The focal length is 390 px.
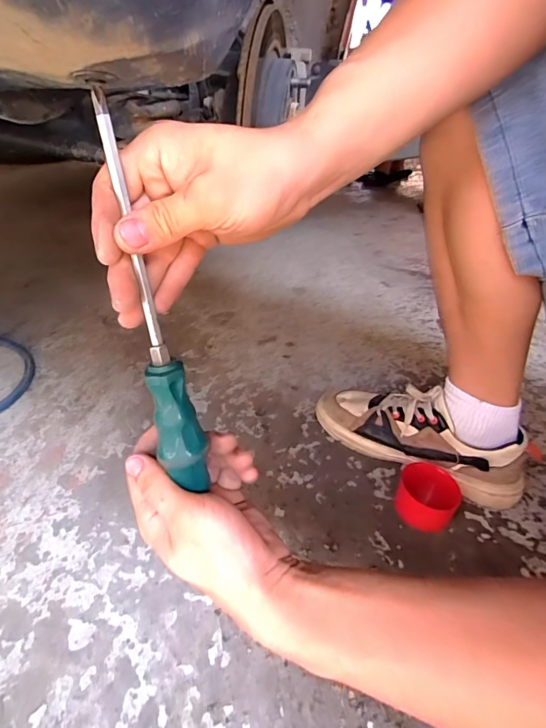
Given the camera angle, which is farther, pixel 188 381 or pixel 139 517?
pixel 188 381

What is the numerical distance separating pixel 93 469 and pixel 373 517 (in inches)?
14.11

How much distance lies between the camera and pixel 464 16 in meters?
0.213

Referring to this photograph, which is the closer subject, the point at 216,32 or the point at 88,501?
the point at 216,32

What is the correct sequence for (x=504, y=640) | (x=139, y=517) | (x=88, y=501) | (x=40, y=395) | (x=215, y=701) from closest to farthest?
(x=504, y=640) < (x=139, y=517) < (x=215, y=701) < (x=88, y=501) < (x=40, y=395)

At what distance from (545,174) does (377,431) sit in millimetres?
352

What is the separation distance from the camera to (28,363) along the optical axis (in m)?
0.647

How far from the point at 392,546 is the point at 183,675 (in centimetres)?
25.0

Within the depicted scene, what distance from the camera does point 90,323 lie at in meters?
0.801

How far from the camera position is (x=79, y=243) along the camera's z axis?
1.205 meters

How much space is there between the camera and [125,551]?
428 millimetres

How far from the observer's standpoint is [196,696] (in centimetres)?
34.7

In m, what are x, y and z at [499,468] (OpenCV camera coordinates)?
(0.270, 0.122, 0.507)

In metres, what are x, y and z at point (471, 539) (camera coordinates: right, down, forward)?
(0.228, 0.200, 0.494)

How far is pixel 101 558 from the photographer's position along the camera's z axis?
421mm

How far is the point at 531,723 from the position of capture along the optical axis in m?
0.194

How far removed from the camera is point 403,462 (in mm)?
570

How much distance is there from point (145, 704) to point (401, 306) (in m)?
0.894

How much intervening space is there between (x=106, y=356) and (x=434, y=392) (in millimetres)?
551

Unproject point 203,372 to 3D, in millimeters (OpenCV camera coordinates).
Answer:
(-128, 11, 697)

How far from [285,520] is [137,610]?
18.0cm

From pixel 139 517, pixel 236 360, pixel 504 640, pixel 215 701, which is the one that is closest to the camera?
pixel 504 640

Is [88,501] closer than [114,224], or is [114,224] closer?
[114,224]
